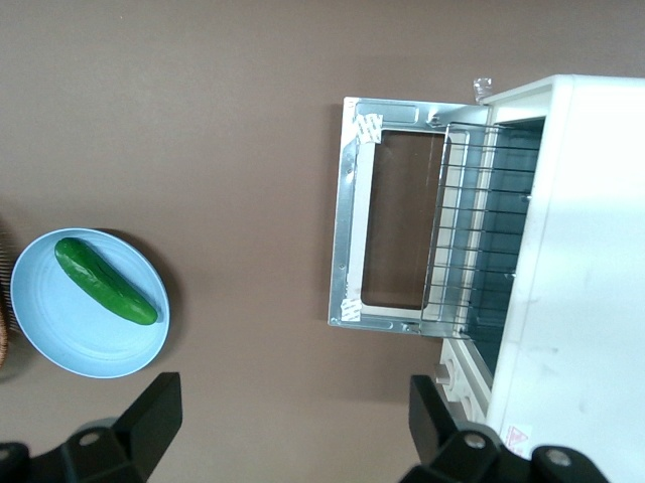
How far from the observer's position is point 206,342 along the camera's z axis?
571 mm

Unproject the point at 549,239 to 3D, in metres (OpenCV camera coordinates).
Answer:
(0.173, -0.002, 0.300)

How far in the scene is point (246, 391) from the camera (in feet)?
1.935

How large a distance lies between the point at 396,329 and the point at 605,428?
0.239 metres

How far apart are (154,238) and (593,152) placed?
1.656 feet

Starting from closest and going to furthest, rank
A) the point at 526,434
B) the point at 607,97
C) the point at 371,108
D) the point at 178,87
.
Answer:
the point at 607,97
the point at 526,434
the point at 371,108
the point at 178,87

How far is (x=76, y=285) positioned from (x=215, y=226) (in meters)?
0.225

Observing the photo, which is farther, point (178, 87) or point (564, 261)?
point (178, 87)

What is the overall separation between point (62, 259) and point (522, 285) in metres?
0.542

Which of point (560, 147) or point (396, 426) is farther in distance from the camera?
point (396, 426)

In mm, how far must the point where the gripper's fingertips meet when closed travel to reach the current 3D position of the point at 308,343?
422

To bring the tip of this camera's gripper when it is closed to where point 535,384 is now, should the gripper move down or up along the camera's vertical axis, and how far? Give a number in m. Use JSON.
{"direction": "down", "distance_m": 0.070}

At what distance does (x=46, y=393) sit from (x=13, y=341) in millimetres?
97

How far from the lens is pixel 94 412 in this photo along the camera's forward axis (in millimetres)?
611

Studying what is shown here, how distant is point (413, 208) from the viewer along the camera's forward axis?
1.681 ft

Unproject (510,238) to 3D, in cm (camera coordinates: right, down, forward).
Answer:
(21.8, -0.4, 46.0)

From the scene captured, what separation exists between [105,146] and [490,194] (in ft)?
1.599

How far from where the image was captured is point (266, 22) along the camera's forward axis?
0.462 m

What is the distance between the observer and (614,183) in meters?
0.287

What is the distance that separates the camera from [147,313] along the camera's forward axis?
20.85 inches

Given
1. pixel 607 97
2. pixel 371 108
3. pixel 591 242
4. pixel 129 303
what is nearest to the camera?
pixel 607 97

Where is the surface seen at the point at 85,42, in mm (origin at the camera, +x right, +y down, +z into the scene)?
(-299, -247, 475)

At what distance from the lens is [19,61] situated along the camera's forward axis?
19.04 inches

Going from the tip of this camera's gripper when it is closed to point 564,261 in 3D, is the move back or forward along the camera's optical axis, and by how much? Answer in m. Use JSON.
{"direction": "forward", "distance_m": 0.149}

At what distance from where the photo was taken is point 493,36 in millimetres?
455

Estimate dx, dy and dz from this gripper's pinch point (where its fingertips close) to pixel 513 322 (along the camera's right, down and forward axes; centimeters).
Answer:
(16.4, 1.4, 16.6)

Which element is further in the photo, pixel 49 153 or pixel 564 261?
pixel 49 153
